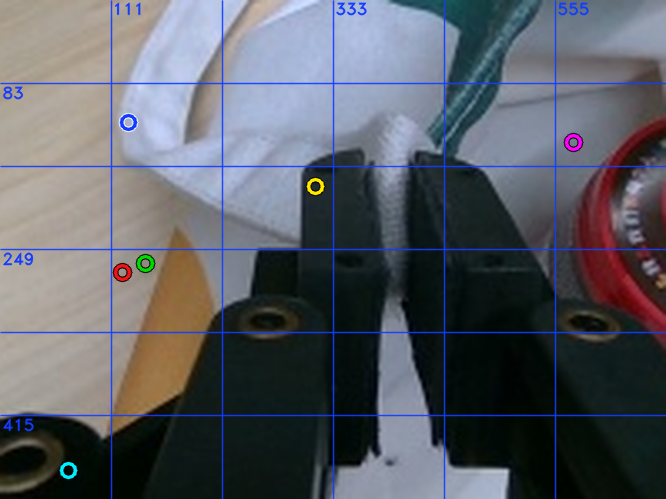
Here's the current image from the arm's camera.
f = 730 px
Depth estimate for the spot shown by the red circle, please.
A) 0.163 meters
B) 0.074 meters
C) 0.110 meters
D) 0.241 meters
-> D)
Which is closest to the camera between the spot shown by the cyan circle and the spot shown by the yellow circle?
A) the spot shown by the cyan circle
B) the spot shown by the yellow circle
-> A)
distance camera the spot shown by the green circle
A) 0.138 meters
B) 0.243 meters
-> B)
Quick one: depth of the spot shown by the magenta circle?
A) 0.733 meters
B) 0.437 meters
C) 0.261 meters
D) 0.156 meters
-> C)
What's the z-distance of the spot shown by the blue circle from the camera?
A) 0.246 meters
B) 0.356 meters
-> A)
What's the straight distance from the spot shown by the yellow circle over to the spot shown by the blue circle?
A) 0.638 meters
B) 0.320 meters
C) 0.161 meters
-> C)
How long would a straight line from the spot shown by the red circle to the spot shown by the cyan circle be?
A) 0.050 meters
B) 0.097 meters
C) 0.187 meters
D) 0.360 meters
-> C)
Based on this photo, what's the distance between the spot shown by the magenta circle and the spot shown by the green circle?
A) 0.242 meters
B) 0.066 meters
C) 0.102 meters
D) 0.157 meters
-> D)
